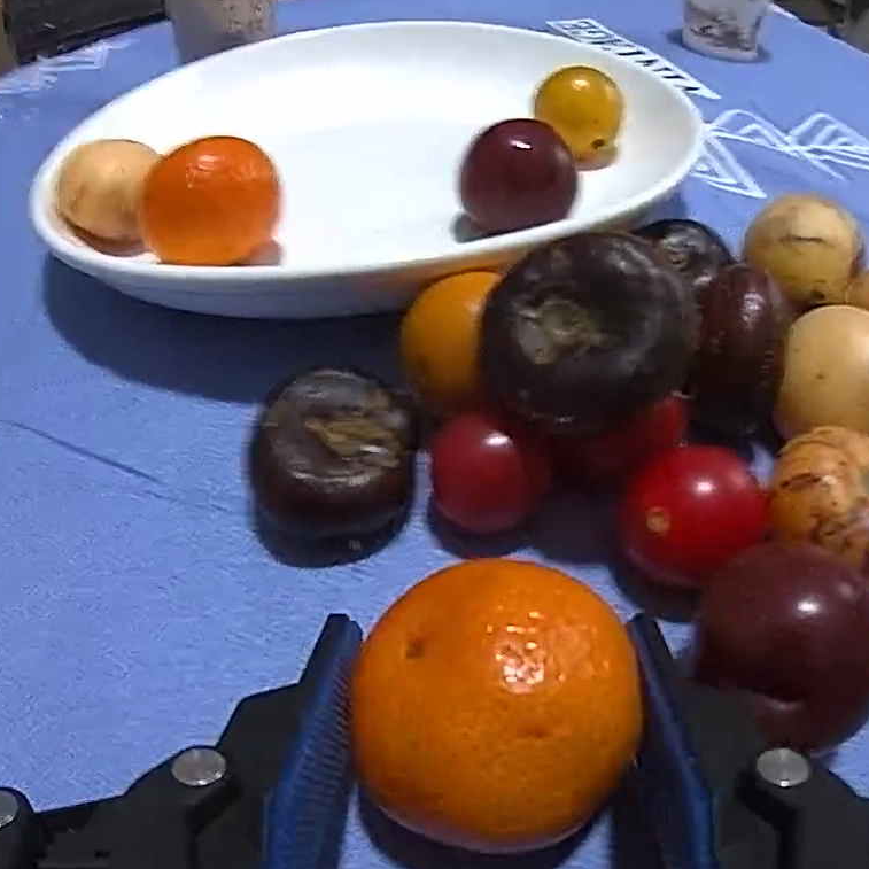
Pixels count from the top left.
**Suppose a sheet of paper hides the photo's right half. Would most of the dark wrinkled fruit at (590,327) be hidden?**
Yes

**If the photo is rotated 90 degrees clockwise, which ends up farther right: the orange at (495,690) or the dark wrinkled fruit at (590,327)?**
The dark wrinkled fruit

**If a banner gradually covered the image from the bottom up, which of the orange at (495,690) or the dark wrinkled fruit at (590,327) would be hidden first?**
The orange

